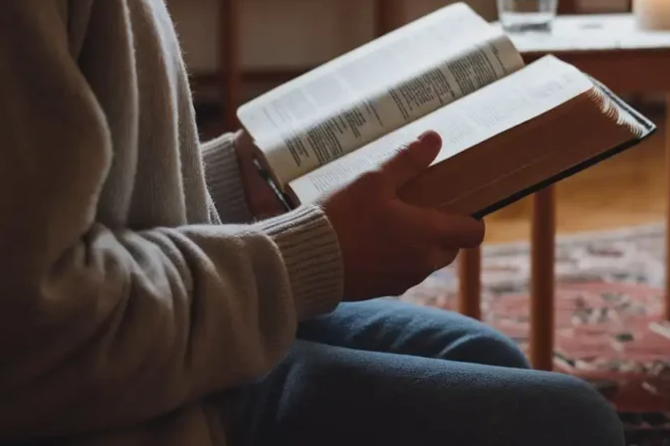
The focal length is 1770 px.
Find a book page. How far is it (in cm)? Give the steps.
Location: (460, 122)
Edges: (293, 190), (582, 72)
Size in pixels = √((582 - 293)² + (190 - 72)²) = 312 px
True size ≈ 23.9 cm
Depth = focal length × true size / size in pixels = 1770 × 23.9 / 312 = 135.6 cm
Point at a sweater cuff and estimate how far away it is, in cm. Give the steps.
Location: (308, 259)
Edges: (294, 209), (324, 311)
Size in pixels = √((324 - 294)² + (311 - 209)²) = 106 px
True size ≈ 7.0 cm
Depth = focal length × true size / size in pixels = 1770 × 7.0 / 106 = 116.9 cm
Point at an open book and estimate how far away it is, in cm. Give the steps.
Location: (445, 99)
Edges: (241, 121), (648, 121)
Size in pixels = 648 - 241 = 407 px
True size ≈ 32.0 cm
Depth = focal length × true size / size in pixels = 1770 × 32.0 / 407 = 139.2 cm
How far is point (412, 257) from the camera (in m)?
1.207
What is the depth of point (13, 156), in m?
1.023
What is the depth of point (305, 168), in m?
1.378
